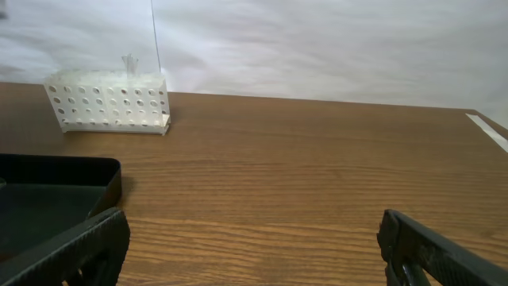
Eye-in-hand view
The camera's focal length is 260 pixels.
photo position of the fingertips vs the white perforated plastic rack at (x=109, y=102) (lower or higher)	Lower.
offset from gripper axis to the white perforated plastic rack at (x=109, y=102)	Left: 25 centimeters and down: 7 centimeters.
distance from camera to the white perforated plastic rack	43 centimeters.
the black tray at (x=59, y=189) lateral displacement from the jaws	Left: 25 centimeters.
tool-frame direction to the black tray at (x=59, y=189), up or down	Down.
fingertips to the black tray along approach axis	19 centimeters.
